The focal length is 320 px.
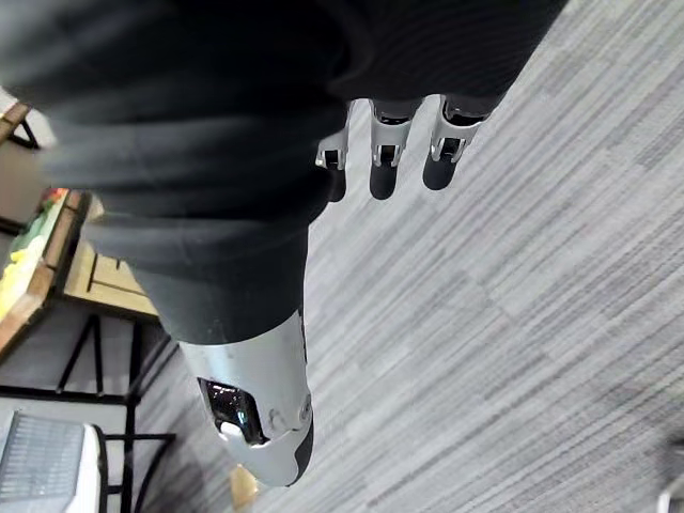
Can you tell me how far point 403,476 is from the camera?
25.32 inches

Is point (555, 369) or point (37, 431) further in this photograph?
point (37, 431)

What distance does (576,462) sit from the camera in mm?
473

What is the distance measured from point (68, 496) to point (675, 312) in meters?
1.411

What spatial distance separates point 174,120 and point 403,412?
744 millimetres

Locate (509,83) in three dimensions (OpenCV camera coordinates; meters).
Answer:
(0.045, -0.047, 0.082)

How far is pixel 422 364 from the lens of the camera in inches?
27.38

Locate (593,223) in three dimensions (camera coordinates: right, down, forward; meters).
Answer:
(0.459, -0.076, 0.564)

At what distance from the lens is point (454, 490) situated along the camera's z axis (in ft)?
1.874

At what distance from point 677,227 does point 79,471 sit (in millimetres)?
1453

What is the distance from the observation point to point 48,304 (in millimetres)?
1261

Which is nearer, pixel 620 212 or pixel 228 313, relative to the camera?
pixel 228 313

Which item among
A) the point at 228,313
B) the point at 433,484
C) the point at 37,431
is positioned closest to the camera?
the point at 228,313

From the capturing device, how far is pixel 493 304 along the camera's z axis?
0.634m

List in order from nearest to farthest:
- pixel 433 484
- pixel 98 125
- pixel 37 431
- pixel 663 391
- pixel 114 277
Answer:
pixel 98 125
pixel 663 391
pixel 433 484
pixel 37 431
pixel 114 277

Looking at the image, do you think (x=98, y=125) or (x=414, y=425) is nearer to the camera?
(x=98, y=125)

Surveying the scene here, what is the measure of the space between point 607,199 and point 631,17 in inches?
16.05

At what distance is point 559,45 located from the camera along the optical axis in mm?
719

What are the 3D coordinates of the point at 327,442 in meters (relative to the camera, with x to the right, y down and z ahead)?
(-0.012, 0.437, 0.801)

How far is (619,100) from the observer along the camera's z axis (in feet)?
1.954

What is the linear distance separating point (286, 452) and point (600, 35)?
96.4cm

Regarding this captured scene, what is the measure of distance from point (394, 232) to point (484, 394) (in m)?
0.454

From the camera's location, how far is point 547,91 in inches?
27.69
